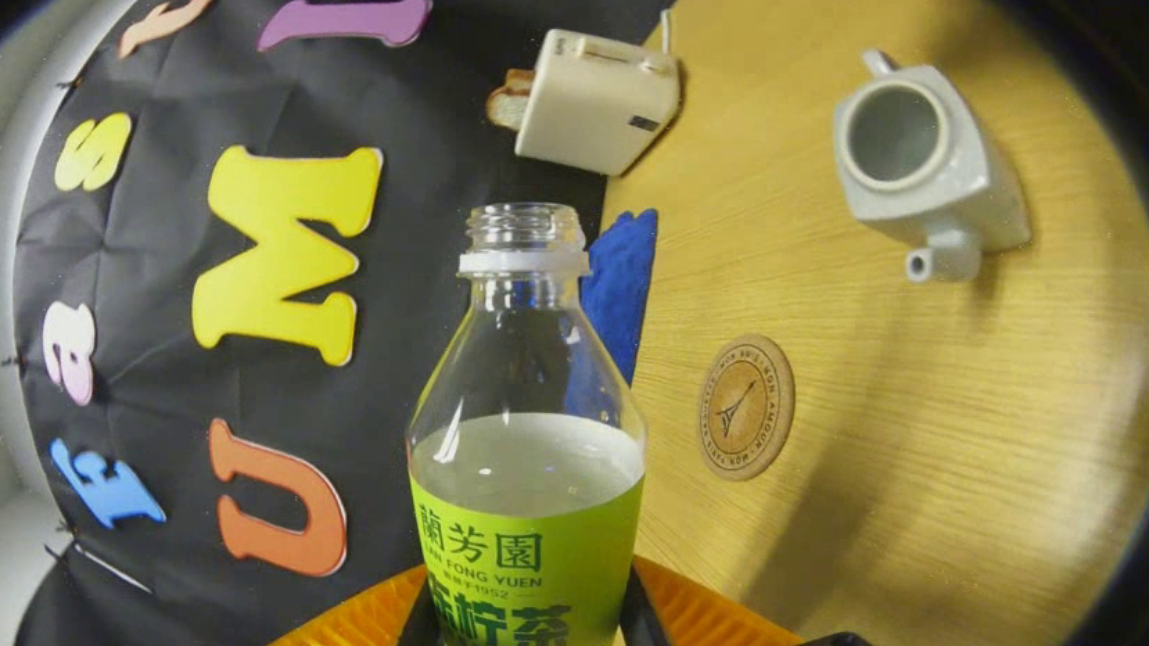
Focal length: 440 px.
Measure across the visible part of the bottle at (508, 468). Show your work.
Physical span: about 5.1 cm
Endpoints: (409, 468), (643, 468)
Span in the image = 643 - 409 = 234 px
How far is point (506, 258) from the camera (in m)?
0.089
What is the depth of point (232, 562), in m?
0.606
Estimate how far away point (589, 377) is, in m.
0.093
